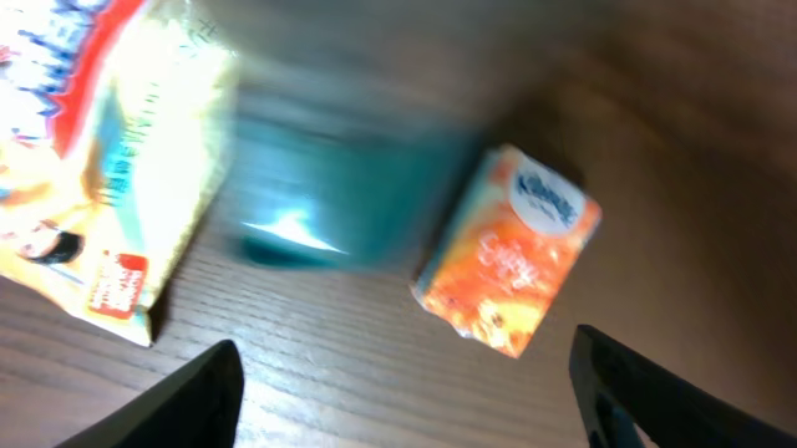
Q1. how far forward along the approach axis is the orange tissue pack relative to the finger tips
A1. Approximately 75 mm.

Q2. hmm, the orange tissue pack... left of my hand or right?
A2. Easy: right.

